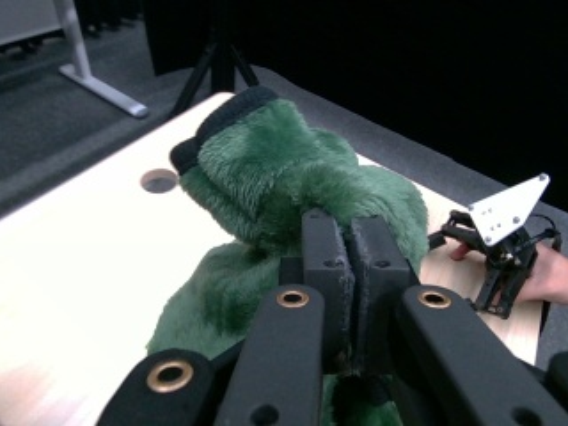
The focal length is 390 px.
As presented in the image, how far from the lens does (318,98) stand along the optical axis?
185.5cm

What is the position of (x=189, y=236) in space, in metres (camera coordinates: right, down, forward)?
(-0.116, 0.029, 0.480)

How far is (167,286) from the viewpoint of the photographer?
43.1cm

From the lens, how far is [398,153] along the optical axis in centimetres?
164.8

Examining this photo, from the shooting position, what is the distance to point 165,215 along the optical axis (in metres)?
0.499

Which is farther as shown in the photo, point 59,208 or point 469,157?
point 469,157

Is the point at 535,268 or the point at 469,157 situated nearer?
the point at 535,268

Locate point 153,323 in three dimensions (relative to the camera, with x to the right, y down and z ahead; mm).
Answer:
(-132, 113, 400)

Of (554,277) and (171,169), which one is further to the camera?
(171,169)

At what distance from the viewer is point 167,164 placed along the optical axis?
22.15 inches

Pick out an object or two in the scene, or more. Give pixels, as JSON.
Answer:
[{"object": "plush toy", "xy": [302, 178]}]

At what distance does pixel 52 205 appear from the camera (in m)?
0.487

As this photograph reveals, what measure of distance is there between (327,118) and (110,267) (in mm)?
1462

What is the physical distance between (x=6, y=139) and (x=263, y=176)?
177.3 cm

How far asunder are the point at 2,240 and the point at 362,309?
48.9 centimetres

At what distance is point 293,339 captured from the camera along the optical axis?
61mm

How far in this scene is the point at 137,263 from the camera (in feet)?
1.464

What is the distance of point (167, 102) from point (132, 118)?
0.207m
